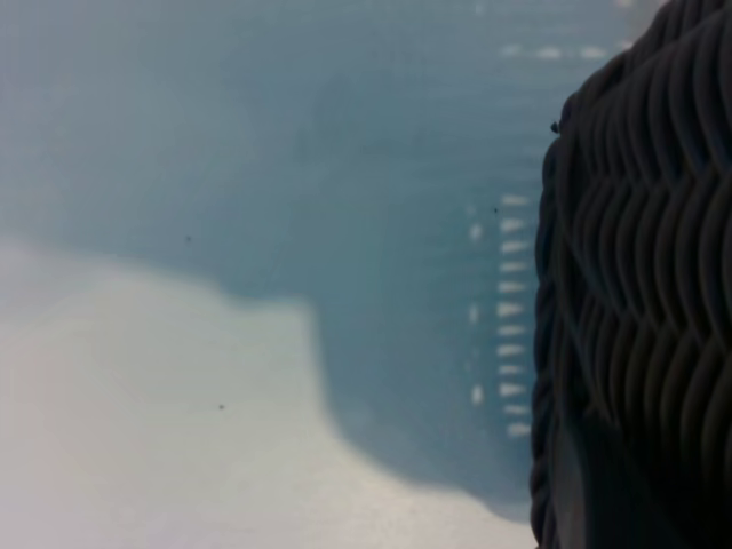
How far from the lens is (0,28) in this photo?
0.11 metres
